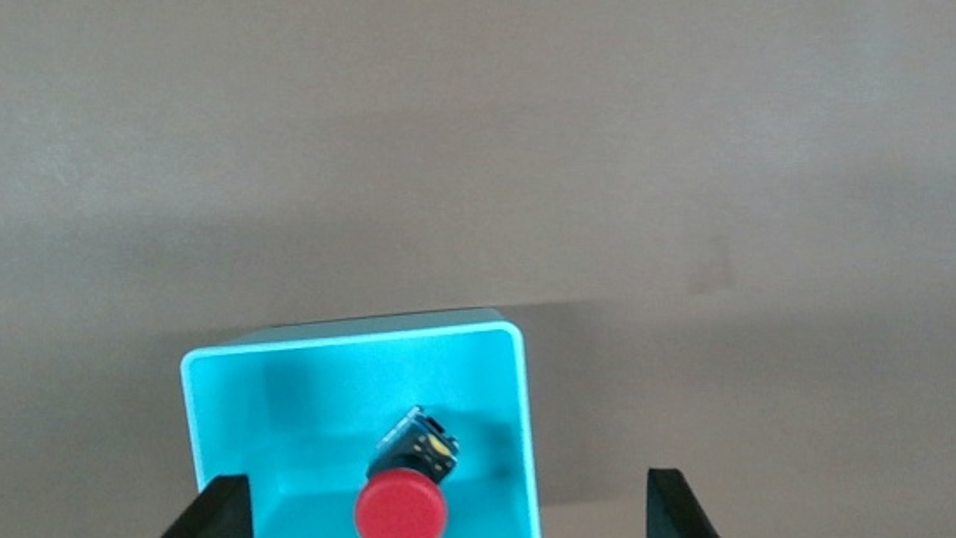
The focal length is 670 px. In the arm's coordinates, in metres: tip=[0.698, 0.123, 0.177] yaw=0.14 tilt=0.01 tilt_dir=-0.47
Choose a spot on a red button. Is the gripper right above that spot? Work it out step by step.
Red button: at (399, 504)
Going straight down, the gripper lands at: (473, 321)
Offset right in the picture: about -0.031 m
Offset up in the picture: about -0.059 m
Picture right, in the arm's axes = (cos(yaw), sin(yaw)) = (cos(0.14), sin(0.14)) = (0.990, 0.140)
Picture up, in the arm's axes = (-sin(yaw), cos(yaw)) = (-0.140, 0.990)
Move = offset right * picture right + offset up * picture up = -0.031 * (0.990, 0.140) + (-0.059) * (-0.140, 0.990) = (-0.022, -0.063) m
Goal = tip + move = (0.698, 0.123) + (-0.022, -0.063) = (0.676, 0.060) m
Distance to move = sqrt((-0.022)^2 + (-0.063)^2) = 0.067 m
Lined up (within 0.02 m)? 0.067 >= 0.02, so no
